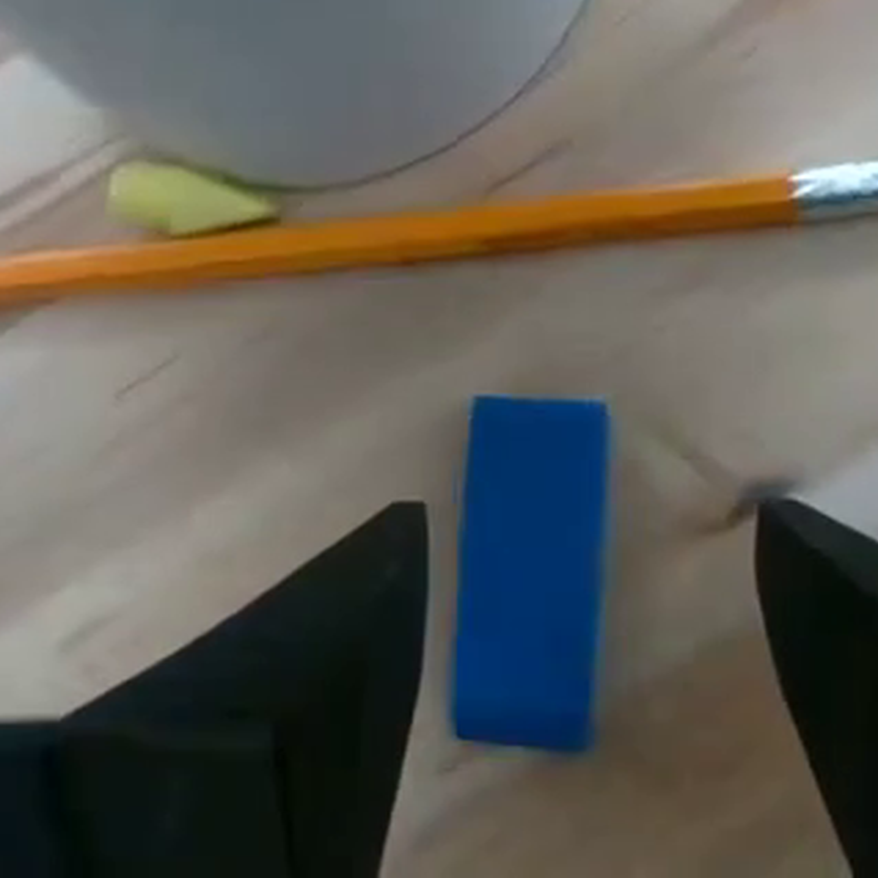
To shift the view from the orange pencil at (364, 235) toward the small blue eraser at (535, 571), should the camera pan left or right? Right
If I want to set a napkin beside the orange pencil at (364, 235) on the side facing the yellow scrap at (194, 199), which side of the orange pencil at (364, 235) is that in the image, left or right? Left
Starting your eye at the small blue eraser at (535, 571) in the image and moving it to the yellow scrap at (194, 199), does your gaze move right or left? Left
